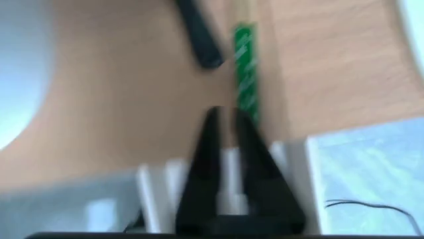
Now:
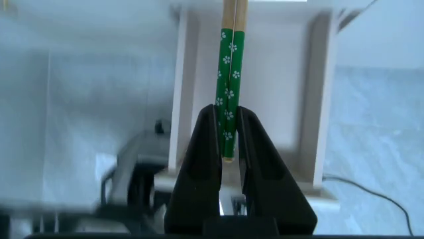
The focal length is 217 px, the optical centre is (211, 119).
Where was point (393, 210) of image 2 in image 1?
[398, 216]
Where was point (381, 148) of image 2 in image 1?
[371, 161]
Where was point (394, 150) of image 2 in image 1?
[383, 160]
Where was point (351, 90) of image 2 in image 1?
hidden
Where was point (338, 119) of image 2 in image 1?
[324, 146]
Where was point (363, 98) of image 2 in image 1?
hidden
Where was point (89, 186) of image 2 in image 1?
out of view
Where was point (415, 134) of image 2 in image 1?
[397, 140]
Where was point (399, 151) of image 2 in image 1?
[388, 160]
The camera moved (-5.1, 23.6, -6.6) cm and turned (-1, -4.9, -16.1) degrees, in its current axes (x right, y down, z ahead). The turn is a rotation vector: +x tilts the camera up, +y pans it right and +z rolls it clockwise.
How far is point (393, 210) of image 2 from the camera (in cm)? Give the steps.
In image 1: (398, 216)
Lens distortion: small
Without the rotation = (398, 216) rotated by (1, 4.9, 16.1) degrees = (393, 272)
Shift in y = 272 - 210 = 62 px
Pixels from centre = 272 - 119 = 153 px
Depth = (focal length × move down - pixels from centre × move ahead) / shift = (217 × 23.6 - 153 × (-6.6)) / 62 = (5121.2 - (-1009.8)) / 62 = 6131 / 62 = 98.9 cm
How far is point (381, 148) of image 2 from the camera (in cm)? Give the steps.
In image 1: (371, 161)
Lens distortion: small
Without the rotation = (371, 161) rotated by (1, 4.9, 16.1) degrees = (381, 208)
Shift in y = 208 - 148 = 60 px
Pixels from centre = 208 - 119 = 89 px
Depth = (focal length × move down - pixels from centre × move ahead) / shift = (217 × 23.6 - 89 × (-6.6)) / 60 = (5121.2 - (-587.4)) / 60 = 5708.6 / 60 = 95.1 cm
